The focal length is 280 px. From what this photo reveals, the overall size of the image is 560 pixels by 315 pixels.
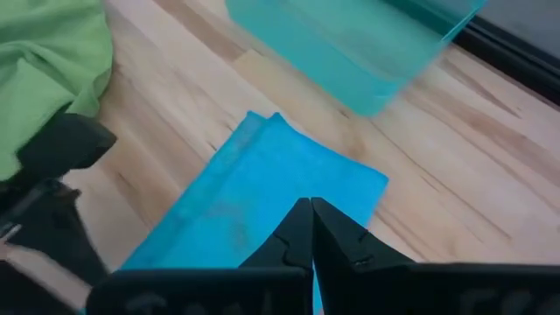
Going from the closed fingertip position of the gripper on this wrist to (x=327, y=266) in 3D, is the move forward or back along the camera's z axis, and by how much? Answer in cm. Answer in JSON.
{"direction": "back", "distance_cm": 3.2}

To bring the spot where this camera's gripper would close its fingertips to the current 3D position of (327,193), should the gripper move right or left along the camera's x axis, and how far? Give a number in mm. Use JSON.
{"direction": "right", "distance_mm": 34}

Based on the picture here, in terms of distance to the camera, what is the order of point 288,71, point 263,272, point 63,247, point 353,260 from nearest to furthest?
1. point 263,272
2. point 353,260
3. point 63,247
4. point 288,71

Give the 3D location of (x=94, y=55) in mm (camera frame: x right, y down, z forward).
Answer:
(-220, -121, 331)

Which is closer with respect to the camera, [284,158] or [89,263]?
[89,263]

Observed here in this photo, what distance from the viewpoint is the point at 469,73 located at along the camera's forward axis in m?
0.337

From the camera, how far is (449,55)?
1.144ft

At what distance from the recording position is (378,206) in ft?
0.874

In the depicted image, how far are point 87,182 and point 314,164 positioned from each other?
221mm

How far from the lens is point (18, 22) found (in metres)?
0.326

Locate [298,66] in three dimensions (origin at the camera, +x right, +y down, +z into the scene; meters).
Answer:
(0.021, -0.108, 0.333)

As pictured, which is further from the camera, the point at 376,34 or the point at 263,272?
the point at 376,34

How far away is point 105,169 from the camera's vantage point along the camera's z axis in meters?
0.277

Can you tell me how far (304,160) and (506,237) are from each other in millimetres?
197

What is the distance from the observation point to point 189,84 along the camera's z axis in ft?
1.059

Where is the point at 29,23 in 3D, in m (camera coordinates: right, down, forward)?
(-0.295, -0.159, 0.330)

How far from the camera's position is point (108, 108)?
0.307 m

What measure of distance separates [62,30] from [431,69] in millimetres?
450

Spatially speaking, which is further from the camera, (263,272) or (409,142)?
(409,142)

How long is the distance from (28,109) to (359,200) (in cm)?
34.4

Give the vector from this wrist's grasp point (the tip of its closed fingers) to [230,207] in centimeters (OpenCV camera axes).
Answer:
(-5.6, 2.7, 15.1)

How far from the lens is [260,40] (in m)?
0.353

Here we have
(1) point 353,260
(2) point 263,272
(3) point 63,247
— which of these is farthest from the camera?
(3) point 63,247

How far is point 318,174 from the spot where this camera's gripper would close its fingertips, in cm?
17.1

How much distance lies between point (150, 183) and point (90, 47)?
0.647 feet

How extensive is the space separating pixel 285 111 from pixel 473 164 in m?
0.201

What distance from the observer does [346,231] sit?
0.245 ft
